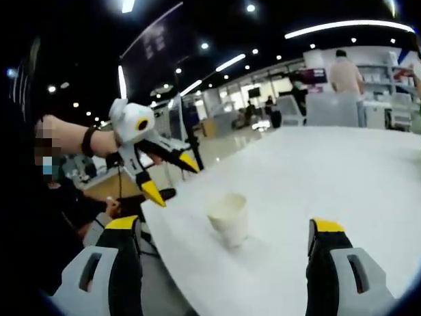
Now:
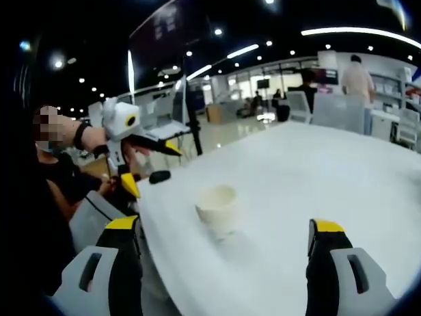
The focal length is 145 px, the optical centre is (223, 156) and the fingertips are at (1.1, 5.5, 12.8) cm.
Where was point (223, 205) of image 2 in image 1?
[235, 212]
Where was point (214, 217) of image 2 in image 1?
[227, 225]
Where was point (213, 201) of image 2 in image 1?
[225, 209]
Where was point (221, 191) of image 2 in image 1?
[231, 199]
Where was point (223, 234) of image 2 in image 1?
[237, 241]
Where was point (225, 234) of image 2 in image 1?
[239, 240]
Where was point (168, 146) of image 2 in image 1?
[181, 158]
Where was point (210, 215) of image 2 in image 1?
[223, 222]
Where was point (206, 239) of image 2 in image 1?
[221, 248]
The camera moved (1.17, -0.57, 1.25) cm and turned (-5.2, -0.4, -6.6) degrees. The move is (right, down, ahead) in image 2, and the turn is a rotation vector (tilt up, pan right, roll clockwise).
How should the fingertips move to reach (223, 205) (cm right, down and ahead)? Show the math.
Same point in image 1: (235, 212)
Lens distortion: small
With the camera's turn undone = (235, 212) rotated by (5.2, 0.4, 6.6) degrees = (230, 198)
Parallax in x = 230 - 223 = 7 px, too small to triangulate
Estimated depth ≈ 24.8 cm
Right of the camera ≈ 0.1 cm
Down from the camera ≈ 8.8 cm
From the fingertips = (right, down, depth) - fingertips = (0.1, 8.8, 24.8) - (1.1, 5.5, 12.8) = (-1.0, 3.3, 12.0) cm
Between the fingers? no
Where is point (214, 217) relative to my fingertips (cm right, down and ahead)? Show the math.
Same point in image 1: (227, 225)
Lens distortion: small
With the camera's turn undone = (227, 225) rotated by (5.2, 0.4, 6.6) degrees = (221, 210)
Parallax in x = 221 - 214 = 7 px, too small to triangulate
Estimated depth ≈ 21.4 cm
Right of the camera ≈ -1.4 cm
Down from the camera ≈ 9.7 cm
From the fingertips = (right, down, depth) - fingertips = (-1.4, 9.7, 21.4) - (1.1, 5.5, 12.8) = (-2.5, 4.2, 8.6) cm
Between the fingers? no
